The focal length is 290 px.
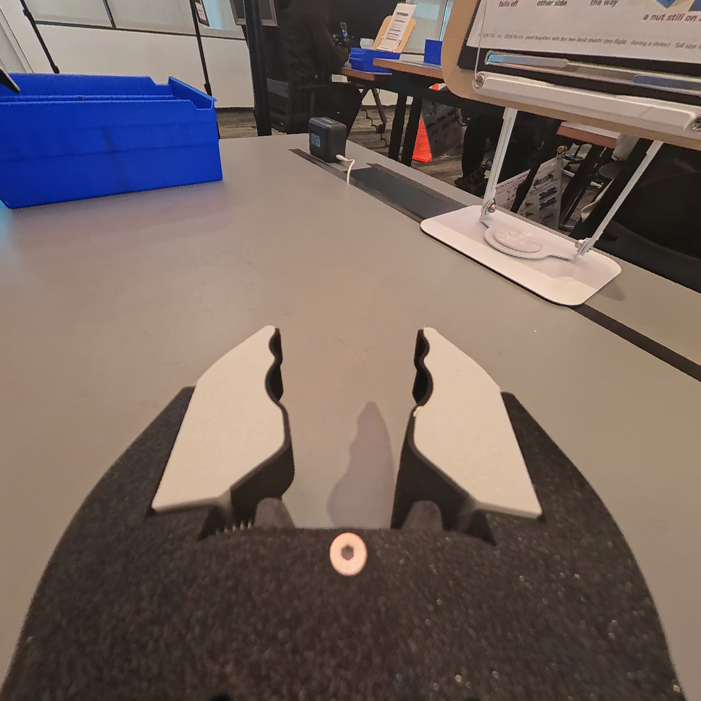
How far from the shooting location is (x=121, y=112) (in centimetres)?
35.7

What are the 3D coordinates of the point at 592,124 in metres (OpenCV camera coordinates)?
(0.221, -0.207, 0.269)

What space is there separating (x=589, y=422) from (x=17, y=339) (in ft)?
1.430

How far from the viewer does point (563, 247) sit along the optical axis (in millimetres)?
393

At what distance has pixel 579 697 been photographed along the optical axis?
0.120 feet

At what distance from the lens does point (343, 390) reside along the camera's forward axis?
21.9cm

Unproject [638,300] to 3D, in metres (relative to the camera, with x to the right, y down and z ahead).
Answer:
(0.325, -0.056, 0.332)

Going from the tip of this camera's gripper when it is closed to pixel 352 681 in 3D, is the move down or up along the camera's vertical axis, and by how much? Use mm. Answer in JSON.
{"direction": "down", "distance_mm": 51}

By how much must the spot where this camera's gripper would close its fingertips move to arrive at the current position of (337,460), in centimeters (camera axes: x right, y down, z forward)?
(-0.8, 7.8, 3.8)

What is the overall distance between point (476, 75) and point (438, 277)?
0.671ft

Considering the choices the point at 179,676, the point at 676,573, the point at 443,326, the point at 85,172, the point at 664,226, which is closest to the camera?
the point at 179,676

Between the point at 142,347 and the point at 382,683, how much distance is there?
0.260m

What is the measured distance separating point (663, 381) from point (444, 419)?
0.294 m

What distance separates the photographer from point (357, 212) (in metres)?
0.438

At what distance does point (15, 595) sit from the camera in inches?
5.10

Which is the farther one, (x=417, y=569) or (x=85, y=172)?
(x=85, y=172)

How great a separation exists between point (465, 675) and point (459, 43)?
48.1 cm

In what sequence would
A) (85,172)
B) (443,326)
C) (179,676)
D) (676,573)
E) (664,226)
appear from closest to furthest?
(179,676)
(676,573)
(443,326)
(85,172)
(664,226)

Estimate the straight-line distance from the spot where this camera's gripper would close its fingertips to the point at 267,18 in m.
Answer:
2.178

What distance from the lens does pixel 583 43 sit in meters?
0.250

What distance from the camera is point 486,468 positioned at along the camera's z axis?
2.67 inches

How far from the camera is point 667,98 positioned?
0.757 ft

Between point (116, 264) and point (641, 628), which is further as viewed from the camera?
point (116, 264)

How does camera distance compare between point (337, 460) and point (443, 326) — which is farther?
point (443, 326)

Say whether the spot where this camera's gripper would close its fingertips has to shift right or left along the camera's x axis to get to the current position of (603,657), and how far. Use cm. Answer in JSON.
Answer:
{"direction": "right", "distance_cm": 3.4}

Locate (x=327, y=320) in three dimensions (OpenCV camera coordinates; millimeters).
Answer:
(-21, -28, 270)

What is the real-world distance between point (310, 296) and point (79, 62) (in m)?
5.282
